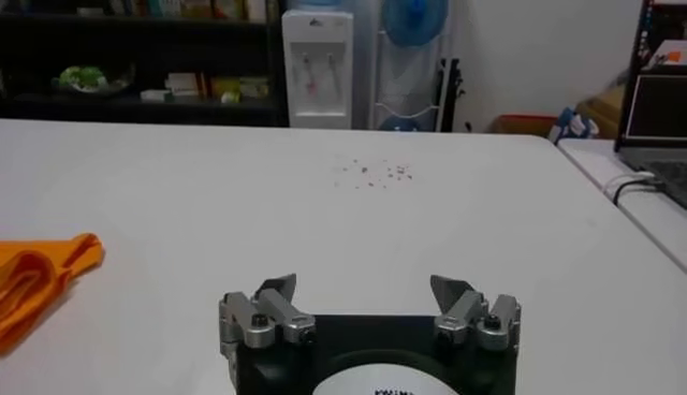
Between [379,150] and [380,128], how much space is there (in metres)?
1.319

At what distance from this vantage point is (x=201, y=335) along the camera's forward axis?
0.978 feet

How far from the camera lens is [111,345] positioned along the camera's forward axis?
0.289m

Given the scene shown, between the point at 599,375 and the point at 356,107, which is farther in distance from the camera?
the point at 356,107

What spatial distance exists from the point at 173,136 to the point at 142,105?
4.454 ft

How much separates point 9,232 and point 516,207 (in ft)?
2.013

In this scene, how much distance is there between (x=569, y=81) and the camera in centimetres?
184.7

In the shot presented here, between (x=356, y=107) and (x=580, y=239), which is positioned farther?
(x=356, y=107)

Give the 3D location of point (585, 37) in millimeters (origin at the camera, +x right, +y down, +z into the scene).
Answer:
(1170, -807, 1732)

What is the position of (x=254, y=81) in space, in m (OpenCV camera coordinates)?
(-0.473, -0.614, 1.811)

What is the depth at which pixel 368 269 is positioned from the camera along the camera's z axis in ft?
1.200

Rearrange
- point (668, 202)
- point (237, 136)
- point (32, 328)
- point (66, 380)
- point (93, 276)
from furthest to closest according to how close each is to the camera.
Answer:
1. point (237, 136)
2. point (668, 202)
3. point (93, 276)
4. point (32, 328)
5. point (66, 380)

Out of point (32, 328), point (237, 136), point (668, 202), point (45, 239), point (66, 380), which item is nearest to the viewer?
point (66, 380)

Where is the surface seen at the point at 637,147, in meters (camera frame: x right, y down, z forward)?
(0.469, -0.087, 0.570)

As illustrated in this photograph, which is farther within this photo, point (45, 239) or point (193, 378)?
point (45, 239)

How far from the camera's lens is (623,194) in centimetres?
48.4

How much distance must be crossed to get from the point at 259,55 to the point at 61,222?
5.289 ft

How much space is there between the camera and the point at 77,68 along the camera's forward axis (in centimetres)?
170.7

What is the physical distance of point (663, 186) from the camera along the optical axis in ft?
1.587

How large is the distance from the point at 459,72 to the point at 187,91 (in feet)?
4.657

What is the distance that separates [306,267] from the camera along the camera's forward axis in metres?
0.366

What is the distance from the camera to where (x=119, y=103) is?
1.738m

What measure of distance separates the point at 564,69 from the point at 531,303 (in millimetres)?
1926
